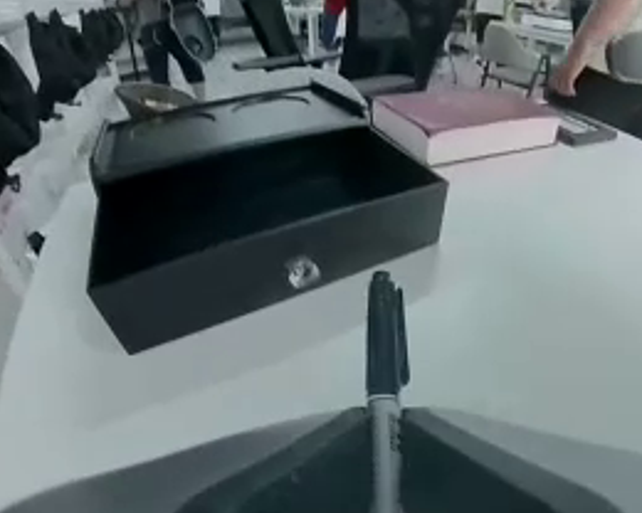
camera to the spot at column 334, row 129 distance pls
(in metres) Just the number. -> 0.320
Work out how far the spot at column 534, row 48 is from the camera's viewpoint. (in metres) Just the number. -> 2.176
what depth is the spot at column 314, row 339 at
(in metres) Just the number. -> 0.225
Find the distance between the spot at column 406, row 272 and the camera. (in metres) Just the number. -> 0.263
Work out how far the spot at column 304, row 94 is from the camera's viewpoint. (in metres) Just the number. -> 0.399
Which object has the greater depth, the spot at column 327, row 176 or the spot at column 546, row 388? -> spot at column 327, row 176
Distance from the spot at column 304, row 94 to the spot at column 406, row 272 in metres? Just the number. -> 0.251
